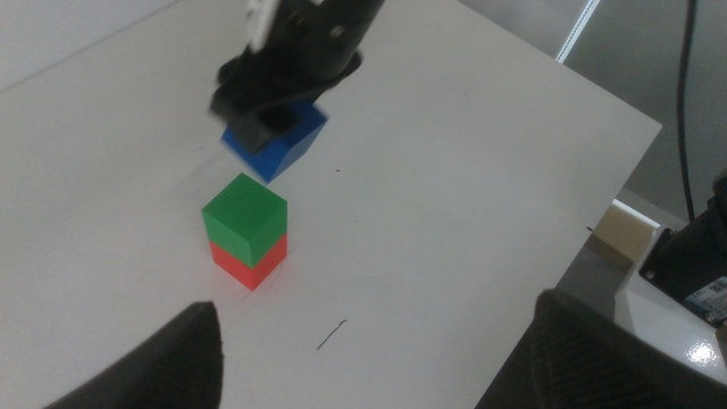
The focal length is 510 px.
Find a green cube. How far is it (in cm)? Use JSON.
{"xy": [245, 214], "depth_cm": 41.7}
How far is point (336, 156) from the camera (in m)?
0.607
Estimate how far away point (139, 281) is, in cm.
50.4
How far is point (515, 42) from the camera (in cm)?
74.1
